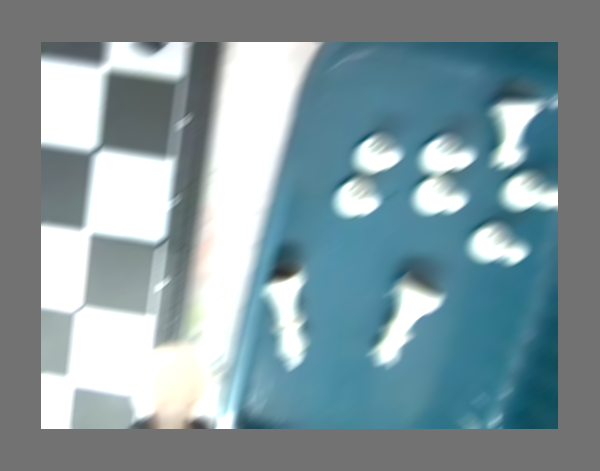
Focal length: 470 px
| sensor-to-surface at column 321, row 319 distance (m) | 0.259 |
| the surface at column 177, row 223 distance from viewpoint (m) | 0.215 |
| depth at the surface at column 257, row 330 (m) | 0.251 |
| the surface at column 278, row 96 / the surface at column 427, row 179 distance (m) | 0.081 |
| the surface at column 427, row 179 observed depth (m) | 0.252 |
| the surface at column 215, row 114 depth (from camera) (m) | 0.227 |
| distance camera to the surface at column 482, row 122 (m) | 0.255 |
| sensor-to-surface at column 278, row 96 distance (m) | 0.232 |
